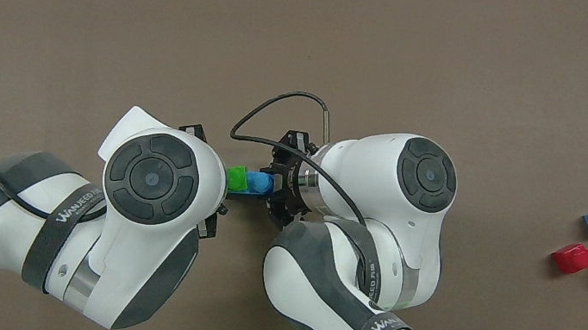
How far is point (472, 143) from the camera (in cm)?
86.8
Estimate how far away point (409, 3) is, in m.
0.887
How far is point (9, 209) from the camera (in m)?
0.461
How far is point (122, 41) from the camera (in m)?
0.885
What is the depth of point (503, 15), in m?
0.886
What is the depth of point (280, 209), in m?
0.800
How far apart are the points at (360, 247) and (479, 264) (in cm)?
36.8
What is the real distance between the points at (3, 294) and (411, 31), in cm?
70.3
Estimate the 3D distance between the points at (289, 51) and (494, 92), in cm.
31.1
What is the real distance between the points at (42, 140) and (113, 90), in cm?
12.4
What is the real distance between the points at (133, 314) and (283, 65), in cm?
50.4
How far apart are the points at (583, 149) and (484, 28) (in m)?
0.229
